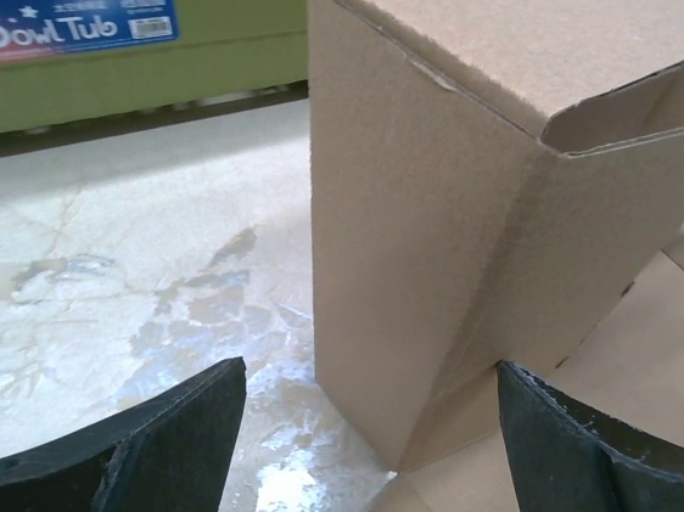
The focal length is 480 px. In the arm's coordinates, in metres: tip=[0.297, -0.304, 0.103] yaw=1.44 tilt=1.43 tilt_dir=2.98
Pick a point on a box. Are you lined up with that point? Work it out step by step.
Box: at (513, 151)
Where the gripper would land, going straight down: (344, 452)
Error right in the image ~ 0.012 m
Error up in the image ~ 0.004 m
Image right, in the arm's axes = (cos(yaw), sin(yaw)) = (cos(1.44), sin(1.44)) = (0.130, 0.991)
Image up, in the arm's axes = (-sin(yaw), cos(yaw)) = (-0.991, 0.130)
Move = error right * image right + error up * image up = 0.012 * (0.130, 0.991) + 0.004 * (-0.991, 0.130) = (-0.002, 0.012) m
Target = tip + move = (0.297, -0.304) + (-0.002, 0.012) = (0.295, -0.292) m
Distance to move = sqrt((-0.002)**2 + 0.012**2) = 0.012 m
Lined up (within 0.02 m)? 0.012 < 0.02, so yes
